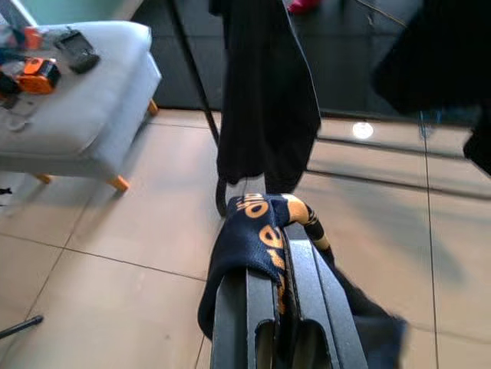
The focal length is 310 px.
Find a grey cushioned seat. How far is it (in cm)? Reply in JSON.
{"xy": [84, 101], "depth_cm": 82.0}
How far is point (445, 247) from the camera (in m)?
0.81
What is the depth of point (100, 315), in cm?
87.2
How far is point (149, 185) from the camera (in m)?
1.07
